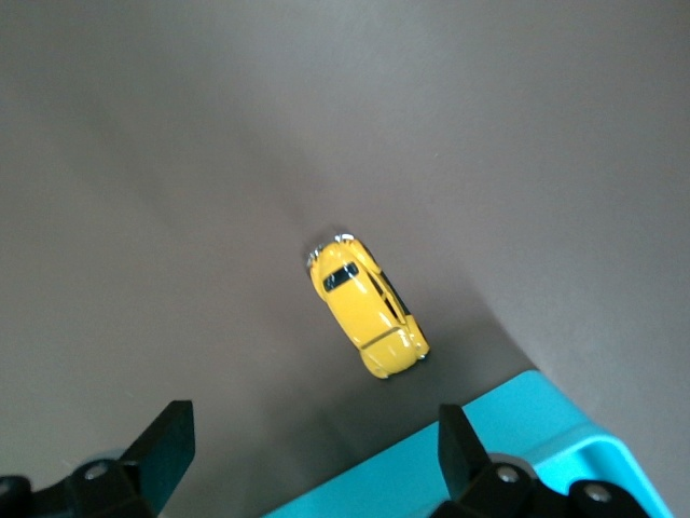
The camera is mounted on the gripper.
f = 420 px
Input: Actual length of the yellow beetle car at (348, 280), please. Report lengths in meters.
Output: The estimate for the length of the yellow beetle car at (348, 280) is 0.107 m.
